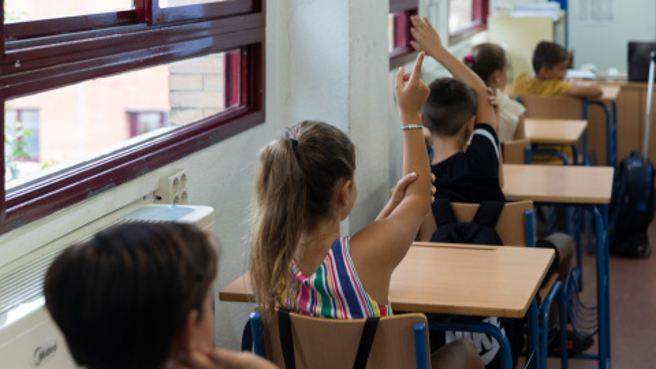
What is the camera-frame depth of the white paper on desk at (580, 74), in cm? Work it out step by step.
Edges: (566, 74), (596, 74)
Real size parallel to the image plane ≈ 21.1 cm
Apparent size = 596 − 566 = 30 px
Focal length ≈ 960 px
Distance from the camera = focal length × real size ÷ apparent size = 960 × 21.1 ÷ 30 = 675.2 cm
